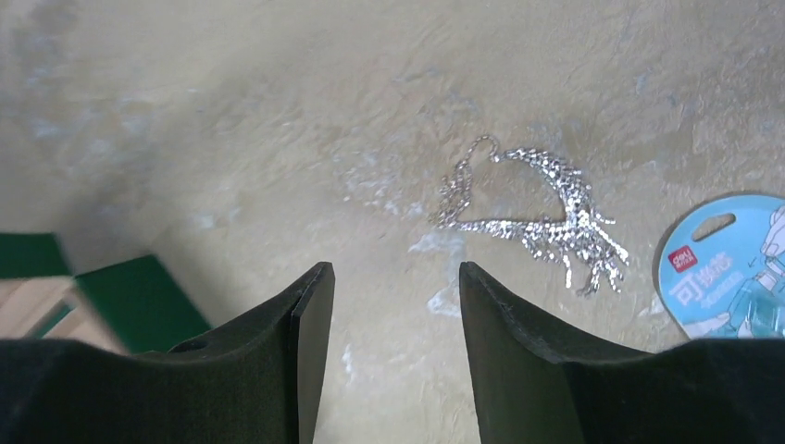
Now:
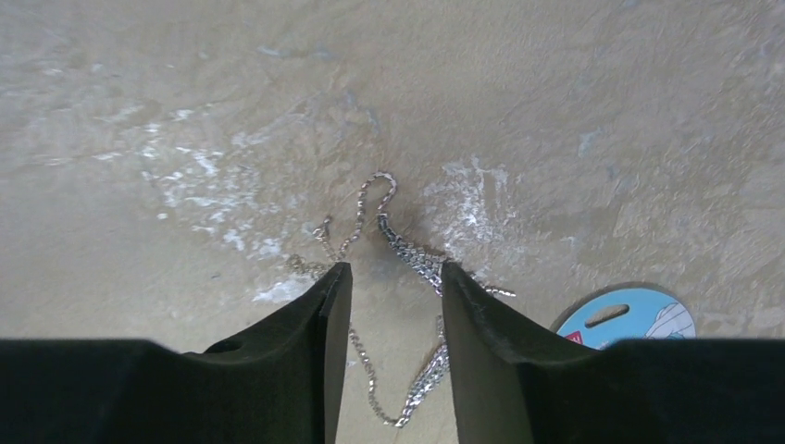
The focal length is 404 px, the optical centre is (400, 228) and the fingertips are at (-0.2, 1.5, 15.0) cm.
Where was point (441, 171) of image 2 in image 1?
[526, 130]
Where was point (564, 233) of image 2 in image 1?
[644, 159]
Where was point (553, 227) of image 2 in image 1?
[632, 155]
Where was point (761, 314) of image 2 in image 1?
out of view
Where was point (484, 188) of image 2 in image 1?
[563, 136]
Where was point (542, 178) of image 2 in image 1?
[611, 117]
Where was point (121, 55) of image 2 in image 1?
[320, 104]
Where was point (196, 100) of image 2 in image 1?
[361, 120]
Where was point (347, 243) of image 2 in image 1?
[468, 197]
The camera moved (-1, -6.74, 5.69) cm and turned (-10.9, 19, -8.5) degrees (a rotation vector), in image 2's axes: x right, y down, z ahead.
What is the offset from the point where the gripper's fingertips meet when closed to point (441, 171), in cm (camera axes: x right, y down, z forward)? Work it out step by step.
Match in image 1: (526, 130)
Lens distortion: small
Without the rotation = (526, 130) rotated by (10.9, -19, 8.5) degrees = (410, 62)
Disparity in y = 62 - 171 = -109 px
Pixels from centre = 62 - 228 = -166 px
Depth = (focal length × move down - pixels from centre × move ahead) / disparity = (404 × (-6.74) - (-166) × 5.69) / (-109) = (-2722.96 - (-944.54)) / (-109) = -1778.42 / (-109) = 16.3 cm
Right of the camera = (x - centre x) × depth / focal length = (441 - 400) × 16.3 / 404 = 1.7 cm
Down from the camera = (y - centre y) × depth / focal length = (171 - 228) × 16.3 / 404 = -2.3 cm
From the fingertips = (right, down, depth) - fingertips = (1.7, -2.3, 16.3) - (-0.2, 1.5, 15.0) = (1.9, -3.8, 1.3) cm
Is that point where the fingertips would close? no
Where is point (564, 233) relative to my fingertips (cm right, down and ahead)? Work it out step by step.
Match in image 1: (644, 159)
Lens distortion: small
Without the rotation = (644, 159) rotated by (10.9, -19, 8.5) degrees = (505, 116)
Disparity in y = 116 - 233 = -117 px
Pixels from centre = 116 - 228 = -112 px
Depth = (focal length × move down - pixels from centre × move ahead) / disparity = (404 × (-6.74) - (-112) × 5.69) / (-117) = (-2722.96 - (-637.28)) / (-117) = -2085.68 / (-117) = 17.8 cm
Right of the camera = (x - centre x) × depth / focal length = (564 - 400) × 17.8 / 404 = 7.2 cm
Down from the camera = (y - centre y) × depth / focal length = (233 - 228) × 17.8 / 404 = 0.2 cm
From the fingertips = (right, down, depth) - fingertips = (7.2, 0.2, 17.8) - (-0.2, 1.5, 15.0) = (7.4, -1.3, 2.8) cm
Is that point where the fingertips would close? no
